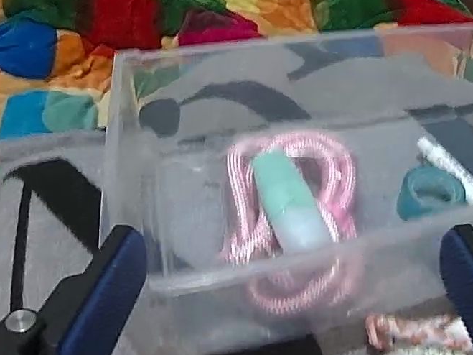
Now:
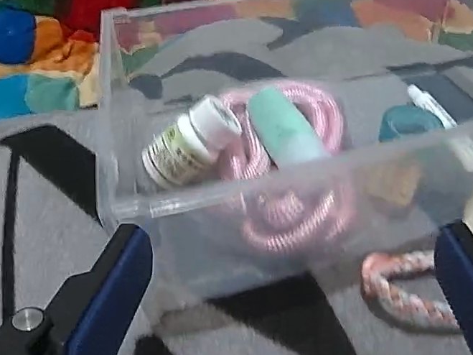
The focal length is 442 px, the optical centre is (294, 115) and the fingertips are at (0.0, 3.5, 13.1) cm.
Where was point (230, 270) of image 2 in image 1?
[233, 328]
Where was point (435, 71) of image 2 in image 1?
[456, 115]
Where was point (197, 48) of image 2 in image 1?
[215, 76]
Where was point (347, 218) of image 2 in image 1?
[353, 284]
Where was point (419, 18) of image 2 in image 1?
[446, 46]
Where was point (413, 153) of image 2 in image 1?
[423, 232]
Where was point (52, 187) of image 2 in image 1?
[60, 225]
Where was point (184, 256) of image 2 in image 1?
[187, 312]
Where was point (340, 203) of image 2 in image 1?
[346, 270]
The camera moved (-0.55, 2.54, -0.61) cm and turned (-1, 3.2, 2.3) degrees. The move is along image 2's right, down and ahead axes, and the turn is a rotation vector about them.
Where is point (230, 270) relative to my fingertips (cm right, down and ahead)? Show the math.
Match in image 1: (233, 328)
Lens distortion: too large to triangulate
Estimated depth ≈ 17.2 cm
Right of the camera ≈ -2.6 cm
Down from the camera ≈ 6.4 cm
Offset = (right, down, depth) - fingertips = (-2.6, 6.4, 17.2) - (0.0, 3.5, 13.1) = (-2.6, 2.9, 4.1) cm
Between the fingers? no
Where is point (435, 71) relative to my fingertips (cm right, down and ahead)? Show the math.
Match in image 1: (456, 115)
Lens distortion: too large to triangulate
Estimated depth ≈ 35.1 cm
Right of the camera ≈ 11.6 cm
Down from the camera ≈ -3.6 cm
Offset = (right, down, depth) - fingertips = (11.6, -3.6, 35.1) - (0.0, 3.5, 13.1) = (11.6, -7.1, 22.0) cm
Between the fingers? no
